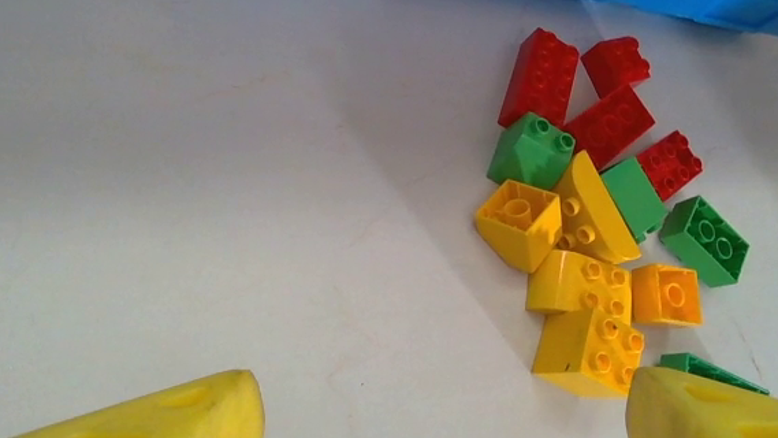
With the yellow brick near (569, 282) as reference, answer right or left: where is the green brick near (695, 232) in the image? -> right
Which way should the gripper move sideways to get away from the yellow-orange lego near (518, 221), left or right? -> left
